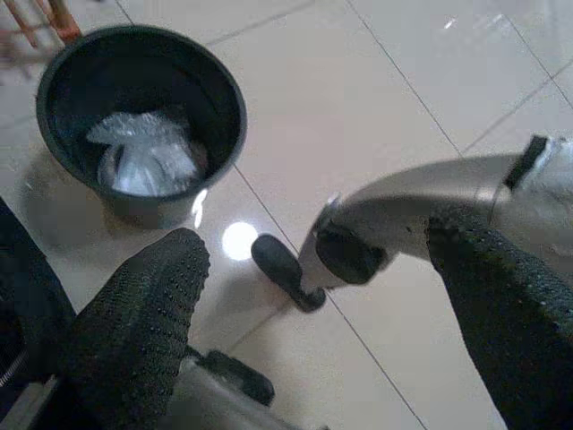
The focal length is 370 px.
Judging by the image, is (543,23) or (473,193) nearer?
(473,193)

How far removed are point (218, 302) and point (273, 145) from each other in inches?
12.89

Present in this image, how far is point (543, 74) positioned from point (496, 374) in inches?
51.32

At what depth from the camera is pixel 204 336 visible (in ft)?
2.079

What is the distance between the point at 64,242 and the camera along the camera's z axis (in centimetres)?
59.8

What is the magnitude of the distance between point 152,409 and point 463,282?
72mm

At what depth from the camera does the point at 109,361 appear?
59 mm

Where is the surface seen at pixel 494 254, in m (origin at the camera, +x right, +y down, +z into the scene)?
(0.042, 0.008, 0.075)

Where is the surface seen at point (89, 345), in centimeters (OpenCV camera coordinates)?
(-3.4, 2.1, 6.0)

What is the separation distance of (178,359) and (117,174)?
59.3cm

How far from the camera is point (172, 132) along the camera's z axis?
2.116 feet

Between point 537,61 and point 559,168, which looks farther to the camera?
point 537,61

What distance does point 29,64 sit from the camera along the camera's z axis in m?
0.623

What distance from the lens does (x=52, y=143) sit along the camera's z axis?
1.338 ft

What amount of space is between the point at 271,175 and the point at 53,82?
0.396m

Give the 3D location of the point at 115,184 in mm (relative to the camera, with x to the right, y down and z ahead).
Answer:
(-288, -56, 596)

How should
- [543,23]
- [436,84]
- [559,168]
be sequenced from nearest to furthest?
[559,168], [436,84], [543,23]

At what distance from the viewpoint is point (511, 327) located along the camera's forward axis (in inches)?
2.73

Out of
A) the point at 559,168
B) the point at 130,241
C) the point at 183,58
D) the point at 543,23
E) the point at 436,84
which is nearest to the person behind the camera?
the point at 559,168

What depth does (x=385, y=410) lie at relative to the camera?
70.6 cm

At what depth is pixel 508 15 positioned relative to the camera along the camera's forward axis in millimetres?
1064

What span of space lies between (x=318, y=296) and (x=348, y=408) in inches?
8.54

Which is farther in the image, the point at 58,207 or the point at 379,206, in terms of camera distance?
the point at 58,207
